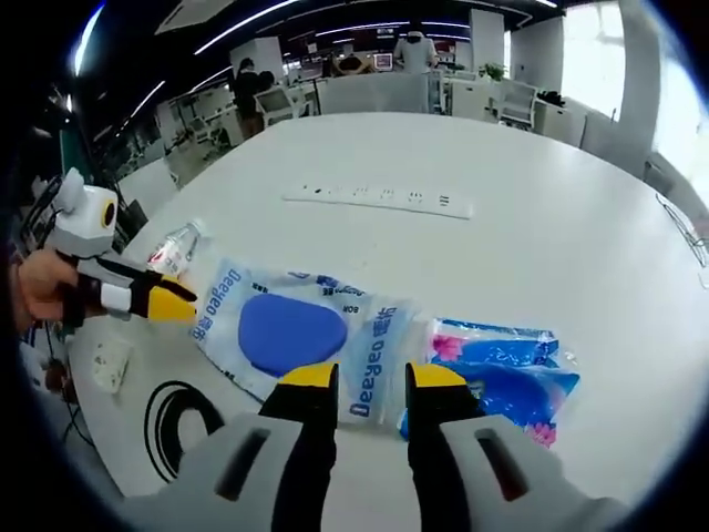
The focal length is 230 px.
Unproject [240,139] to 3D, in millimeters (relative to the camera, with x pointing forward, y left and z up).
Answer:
(3239, 2165, 2076)

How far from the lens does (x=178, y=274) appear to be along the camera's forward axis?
25.3cm

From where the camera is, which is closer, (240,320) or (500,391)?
(500,391)

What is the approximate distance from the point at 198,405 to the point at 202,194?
0.49 m

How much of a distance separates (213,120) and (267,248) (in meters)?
4.55

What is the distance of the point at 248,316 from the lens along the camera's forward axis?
0.20 m

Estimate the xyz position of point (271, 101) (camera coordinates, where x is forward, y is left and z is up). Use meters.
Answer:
(2.005, 1.042, 1.747)

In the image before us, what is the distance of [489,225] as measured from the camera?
10.67 inches

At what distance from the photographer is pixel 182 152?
335.2cm

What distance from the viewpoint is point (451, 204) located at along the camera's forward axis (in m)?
0.31

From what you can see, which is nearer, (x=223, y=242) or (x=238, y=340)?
(x=238, y=340)

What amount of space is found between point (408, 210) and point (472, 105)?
2.77 m

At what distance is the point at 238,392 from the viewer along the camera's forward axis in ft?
0.52

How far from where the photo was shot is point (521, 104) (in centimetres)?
185.8

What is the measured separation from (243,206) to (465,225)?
1.179 ft

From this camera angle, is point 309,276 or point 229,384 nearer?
point 229,384

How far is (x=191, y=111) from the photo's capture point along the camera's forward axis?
10.520 ft
